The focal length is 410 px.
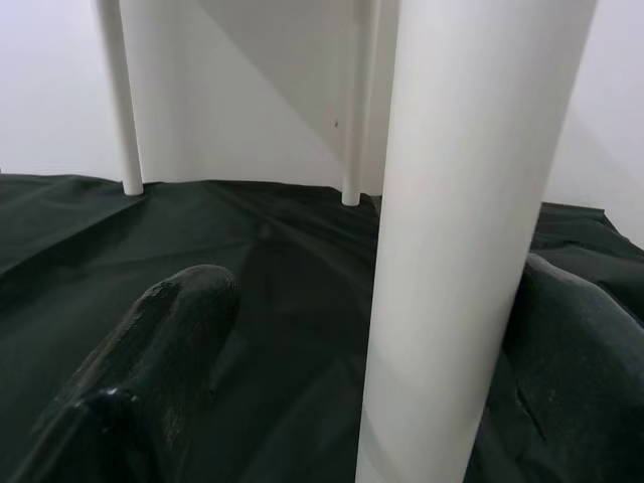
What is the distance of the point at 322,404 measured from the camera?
6.85 inches

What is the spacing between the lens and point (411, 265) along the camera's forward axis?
0.078 metres

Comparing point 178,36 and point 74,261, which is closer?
point 74,261

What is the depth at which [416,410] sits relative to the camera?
0.088m

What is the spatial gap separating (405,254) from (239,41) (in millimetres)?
580

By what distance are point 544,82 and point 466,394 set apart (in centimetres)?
6.1

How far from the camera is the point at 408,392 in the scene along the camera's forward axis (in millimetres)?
87

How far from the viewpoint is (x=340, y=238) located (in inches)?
15.67

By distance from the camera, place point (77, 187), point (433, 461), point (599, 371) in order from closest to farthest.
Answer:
point (599, 371) → point (433, 461) → point (77, 187)

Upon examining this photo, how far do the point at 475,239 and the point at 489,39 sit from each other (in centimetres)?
3.2

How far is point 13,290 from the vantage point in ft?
0.839

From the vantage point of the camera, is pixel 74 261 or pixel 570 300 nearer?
pixel 570 300

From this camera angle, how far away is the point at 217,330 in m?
0.082

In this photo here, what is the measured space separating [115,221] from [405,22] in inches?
16.19

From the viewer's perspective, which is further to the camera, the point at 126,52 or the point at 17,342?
the point at 126,52

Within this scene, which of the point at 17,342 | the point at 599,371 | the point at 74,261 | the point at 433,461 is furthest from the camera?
the point at 74,261

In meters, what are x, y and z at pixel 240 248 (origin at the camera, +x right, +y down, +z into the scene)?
(-0.070, 0.010, 0.353)

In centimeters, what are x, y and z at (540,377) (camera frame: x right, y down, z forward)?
(4.0, 2.6, 7.5)

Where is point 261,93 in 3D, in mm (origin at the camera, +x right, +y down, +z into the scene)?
(-89, -209, 596)

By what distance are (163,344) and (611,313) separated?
0.241 ft

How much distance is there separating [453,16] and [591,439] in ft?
0.224

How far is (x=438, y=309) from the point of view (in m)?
0.077

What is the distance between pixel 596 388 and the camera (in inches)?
2.43
